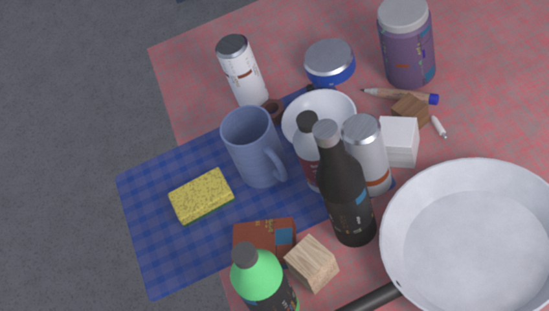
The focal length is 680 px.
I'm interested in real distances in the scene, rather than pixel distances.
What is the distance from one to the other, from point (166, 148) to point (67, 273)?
0.468 metres

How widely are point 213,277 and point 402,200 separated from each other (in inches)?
37.61

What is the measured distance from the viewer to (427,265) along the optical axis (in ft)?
2.948

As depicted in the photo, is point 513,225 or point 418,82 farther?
point 418,82

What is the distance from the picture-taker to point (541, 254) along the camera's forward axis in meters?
0.869

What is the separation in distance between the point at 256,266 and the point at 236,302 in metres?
0.158

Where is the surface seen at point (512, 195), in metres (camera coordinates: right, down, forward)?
(0.321, 0.054, 0.922)

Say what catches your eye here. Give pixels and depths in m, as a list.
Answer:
- can [368,150]: 0.893 m
- block [412,109]: 1.011 m
- sponge [201,197]: 1.032 m
- plug [438,127]: 1.017 m

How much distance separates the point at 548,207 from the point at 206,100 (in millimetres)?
583

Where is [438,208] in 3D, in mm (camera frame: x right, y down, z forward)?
(227, 73, 944)

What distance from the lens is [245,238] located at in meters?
0.966

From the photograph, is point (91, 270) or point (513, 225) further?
point (91, 270)

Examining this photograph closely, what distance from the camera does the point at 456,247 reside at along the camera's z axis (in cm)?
90.4

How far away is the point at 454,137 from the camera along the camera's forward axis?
1.012m

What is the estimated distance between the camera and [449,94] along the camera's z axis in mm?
1059

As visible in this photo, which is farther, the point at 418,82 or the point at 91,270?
the point at 91,270

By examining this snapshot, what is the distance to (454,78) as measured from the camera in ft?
3.529

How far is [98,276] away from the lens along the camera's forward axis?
188.0cm
